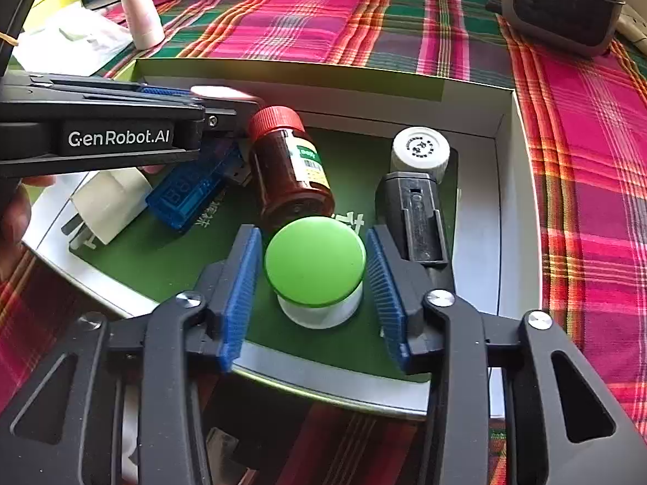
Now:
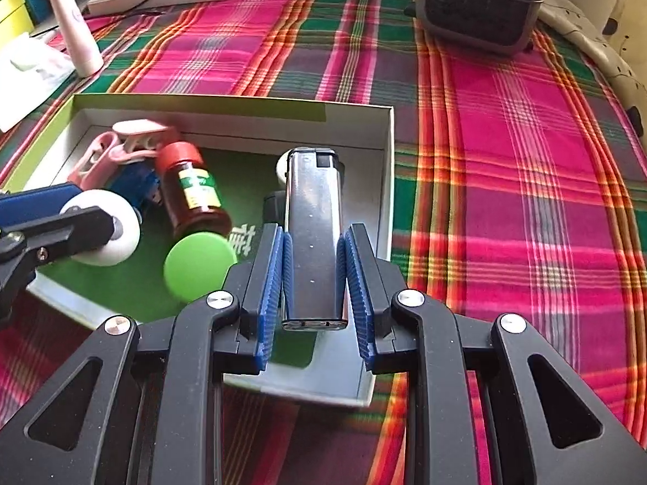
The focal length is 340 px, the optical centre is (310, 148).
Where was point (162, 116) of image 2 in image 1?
[244, 85]
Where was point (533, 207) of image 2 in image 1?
[633, 207]
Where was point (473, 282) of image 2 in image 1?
[590, 281]
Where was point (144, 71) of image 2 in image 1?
[214, 44]
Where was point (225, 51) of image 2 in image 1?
[306, 29]
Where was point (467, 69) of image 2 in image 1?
[556, 66]
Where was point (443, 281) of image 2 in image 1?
[565, 280]
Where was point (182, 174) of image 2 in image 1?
[279, 143]
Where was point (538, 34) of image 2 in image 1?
[611, 40]
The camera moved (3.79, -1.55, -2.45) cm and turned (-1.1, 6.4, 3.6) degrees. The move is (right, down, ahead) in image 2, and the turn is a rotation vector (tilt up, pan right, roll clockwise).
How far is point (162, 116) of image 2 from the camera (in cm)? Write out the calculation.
Same point in image 1: (244, 85)
Lens distortion: too large to triangulate
Estimated depth ≈ 21.7 cm
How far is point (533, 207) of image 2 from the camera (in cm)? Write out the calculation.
Same point in image 1: (633, 207)
Lens distortion: too large to triangulate
Estimated depth ≈ 17.1 cm
